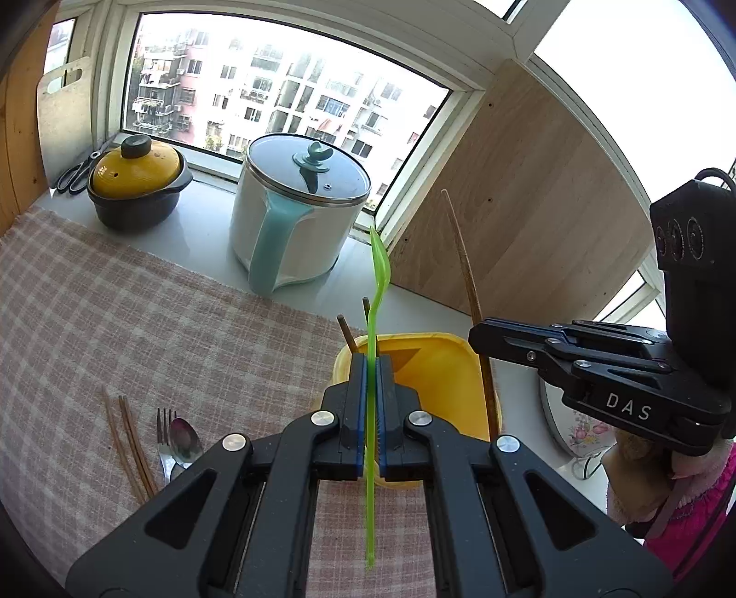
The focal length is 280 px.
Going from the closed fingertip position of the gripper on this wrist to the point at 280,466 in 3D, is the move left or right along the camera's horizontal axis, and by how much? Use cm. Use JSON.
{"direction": "left", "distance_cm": 2.2}

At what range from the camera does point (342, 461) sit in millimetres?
67

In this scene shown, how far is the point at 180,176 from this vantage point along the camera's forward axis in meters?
0.311

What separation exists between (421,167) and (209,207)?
0.360m

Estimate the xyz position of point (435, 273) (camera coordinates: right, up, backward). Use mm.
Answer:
(114, 28, -475)

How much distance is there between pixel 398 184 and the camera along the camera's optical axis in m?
0.487

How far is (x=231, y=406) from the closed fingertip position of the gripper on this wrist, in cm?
20.6

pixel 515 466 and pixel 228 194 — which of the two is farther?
pixel 228 194

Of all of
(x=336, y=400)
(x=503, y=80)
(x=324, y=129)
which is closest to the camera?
(x=336, y=400)

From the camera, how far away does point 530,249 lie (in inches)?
17.24

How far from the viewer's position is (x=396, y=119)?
1.372ft

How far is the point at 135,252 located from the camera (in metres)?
0.290

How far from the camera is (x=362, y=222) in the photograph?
0.537 m

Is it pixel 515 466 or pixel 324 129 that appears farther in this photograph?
pixel 324 129

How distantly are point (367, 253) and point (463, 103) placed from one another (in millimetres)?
313

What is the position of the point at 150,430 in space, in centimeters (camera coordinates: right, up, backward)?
(-21.5, -13.8, -19.1)

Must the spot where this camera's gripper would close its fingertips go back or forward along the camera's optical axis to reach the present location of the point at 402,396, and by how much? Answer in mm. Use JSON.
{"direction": "back", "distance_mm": 37}

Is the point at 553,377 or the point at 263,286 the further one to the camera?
the point at 263,286

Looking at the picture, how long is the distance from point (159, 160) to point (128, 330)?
235 mm

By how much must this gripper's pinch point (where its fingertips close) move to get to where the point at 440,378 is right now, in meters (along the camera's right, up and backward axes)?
(0.075, -0.057, -0.149)

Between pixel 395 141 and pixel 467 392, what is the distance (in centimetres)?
41.4

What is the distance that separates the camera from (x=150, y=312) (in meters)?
0.261

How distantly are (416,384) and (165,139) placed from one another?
646 millimetres

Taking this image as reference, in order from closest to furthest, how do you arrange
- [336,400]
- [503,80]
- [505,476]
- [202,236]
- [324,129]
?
[505,476]
[336,400]
[503,80]
[202,236]
[324,129]

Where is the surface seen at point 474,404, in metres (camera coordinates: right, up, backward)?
(0.101, -0.108, -0.242)

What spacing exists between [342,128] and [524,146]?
0.994 ft

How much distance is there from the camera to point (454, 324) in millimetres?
499
